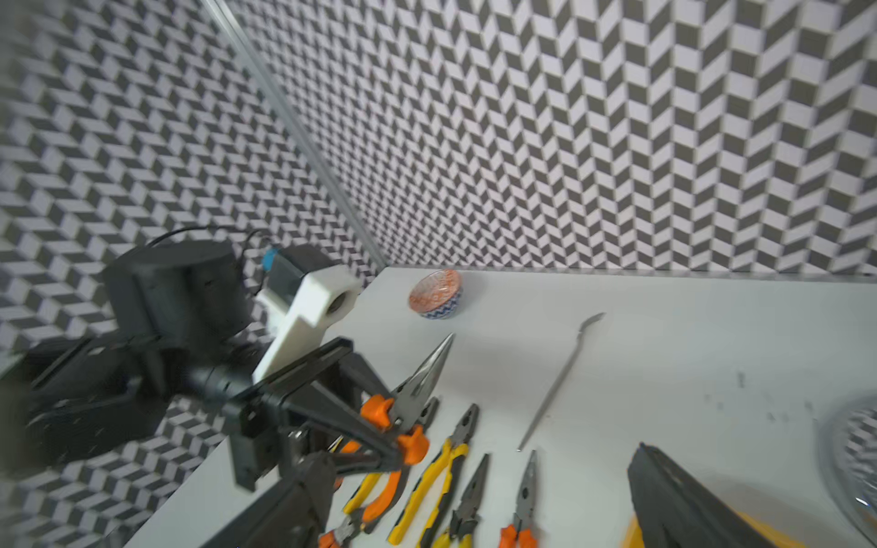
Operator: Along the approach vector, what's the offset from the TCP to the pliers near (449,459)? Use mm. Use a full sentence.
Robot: Counting only the direction the gripper points, the pliers near (449,459) is ahead of the jaw tips by 193 millimetres.
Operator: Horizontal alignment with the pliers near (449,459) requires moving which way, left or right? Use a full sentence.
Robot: The pliers near (449,459) lies to the gripper's left.
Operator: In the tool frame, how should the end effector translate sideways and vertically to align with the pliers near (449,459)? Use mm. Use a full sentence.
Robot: Aligning the claw with the pliers near (449,459) in the gripper's frame takes 19 millimetres to the left and 268 millimetres down.
